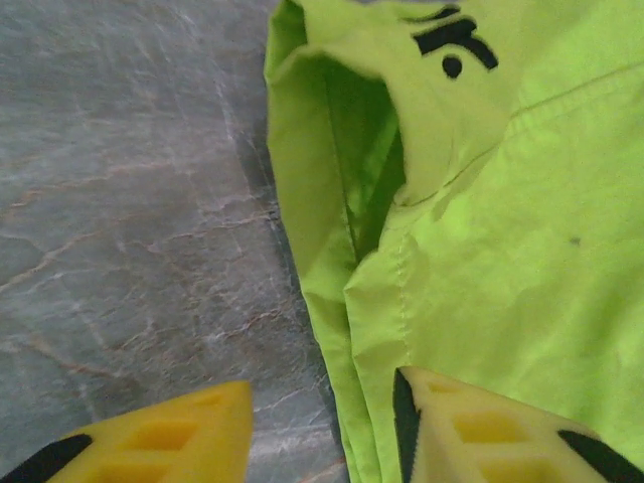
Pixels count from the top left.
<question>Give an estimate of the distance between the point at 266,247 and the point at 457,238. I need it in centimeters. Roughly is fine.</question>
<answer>7 cm or so.</answer>
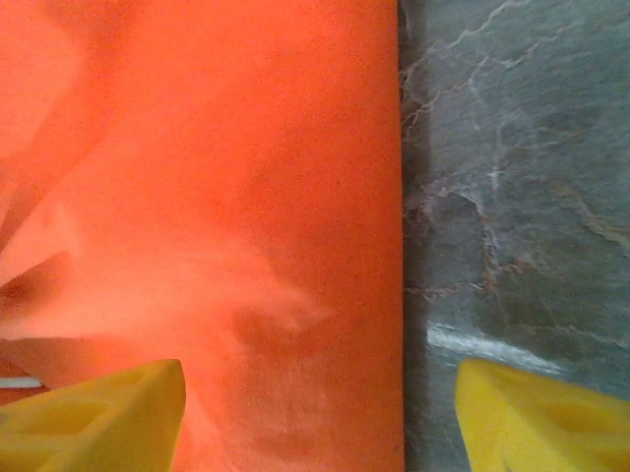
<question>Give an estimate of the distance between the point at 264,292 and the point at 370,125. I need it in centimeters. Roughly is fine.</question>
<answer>5 cm or so.</answer>
